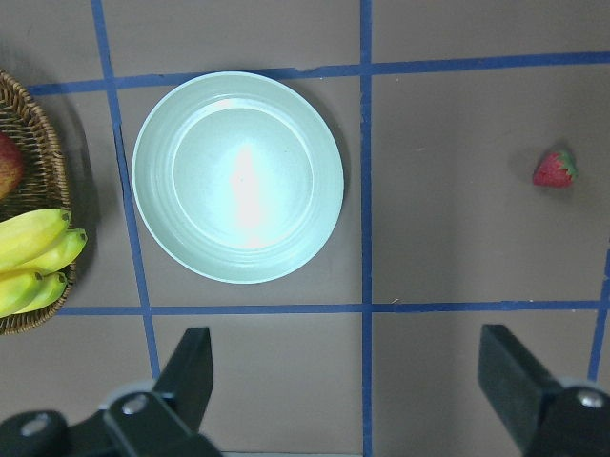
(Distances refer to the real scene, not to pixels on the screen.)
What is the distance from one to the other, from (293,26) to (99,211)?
0.264 metres

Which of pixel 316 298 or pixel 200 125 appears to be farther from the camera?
pixel 316 298

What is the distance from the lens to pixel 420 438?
0.509m

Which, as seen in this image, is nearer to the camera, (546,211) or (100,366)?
(546,211)

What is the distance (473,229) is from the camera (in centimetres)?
43.5

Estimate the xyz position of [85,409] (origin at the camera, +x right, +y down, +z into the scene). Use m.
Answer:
(-0.270, 0.217, 0.528)

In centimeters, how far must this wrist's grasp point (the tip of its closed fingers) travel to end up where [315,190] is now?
27.4

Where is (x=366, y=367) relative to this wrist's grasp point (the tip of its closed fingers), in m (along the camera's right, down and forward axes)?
(0.047, 0.115, 0.327)

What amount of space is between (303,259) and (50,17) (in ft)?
1.053

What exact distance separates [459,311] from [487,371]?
340 millimetres

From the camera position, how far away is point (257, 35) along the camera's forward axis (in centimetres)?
39.7

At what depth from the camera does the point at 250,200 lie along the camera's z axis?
0.434 m

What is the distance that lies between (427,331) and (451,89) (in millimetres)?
244

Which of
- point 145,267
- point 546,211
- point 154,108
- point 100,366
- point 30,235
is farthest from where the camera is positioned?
point 100,366

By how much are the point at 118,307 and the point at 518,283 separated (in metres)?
0.421

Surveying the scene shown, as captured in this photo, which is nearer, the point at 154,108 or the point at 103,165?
the point at 154,108

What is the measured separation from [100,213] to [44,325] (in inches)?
6.10

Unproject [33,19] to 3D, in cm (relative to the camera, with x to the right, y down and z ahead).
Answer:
(-25.5, -19.1, 40.6)

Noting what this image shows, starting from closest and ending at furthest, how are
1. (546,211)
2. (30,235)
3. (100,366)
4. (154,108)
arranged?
(30,235)
(154,108)
(546,211)
(100,366)

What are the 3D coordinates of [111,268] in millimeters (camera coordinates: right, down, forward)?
(-213, 43, 471)

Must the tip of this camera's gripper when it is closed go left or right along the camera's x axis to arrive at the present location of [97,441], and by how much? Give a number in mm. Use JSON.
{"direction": "left", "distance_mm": 57}

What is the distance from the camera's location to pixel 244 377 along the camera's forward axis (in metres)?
0.500

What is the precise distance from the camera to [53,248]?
1.272ft

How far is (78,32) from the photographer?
40.6 centimetres

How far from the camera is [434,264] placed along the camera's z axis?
1.466 feet

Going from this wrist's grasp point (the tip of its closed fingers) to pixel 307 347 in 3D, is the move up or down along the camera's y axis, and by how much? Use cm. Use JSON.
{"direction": "down", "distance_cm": 9.1}

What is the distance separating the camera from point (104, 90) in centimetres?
42.0
